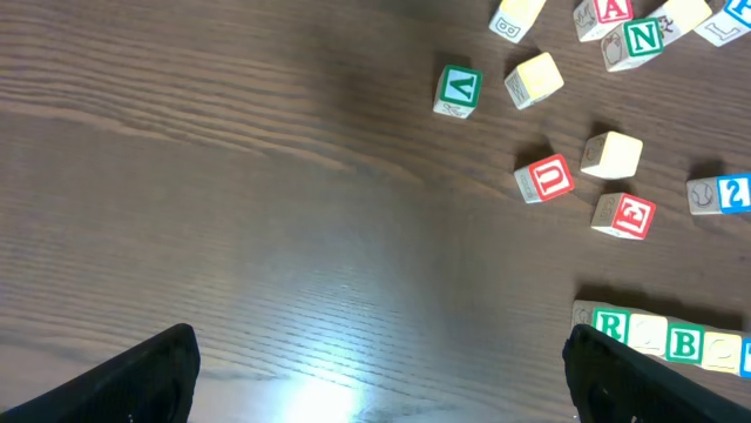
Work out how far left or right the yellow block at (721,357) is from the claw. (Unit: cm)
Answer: Just about 27.0 cm to the right.
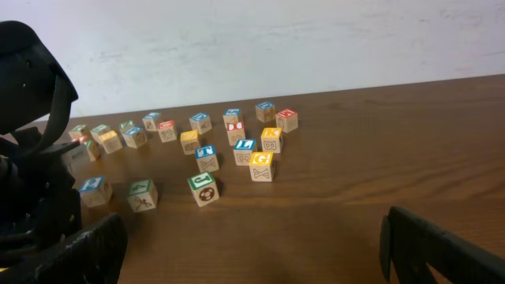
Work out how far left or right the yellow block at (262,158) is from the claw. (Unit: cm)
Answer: Just about 1.5 cm to the right.
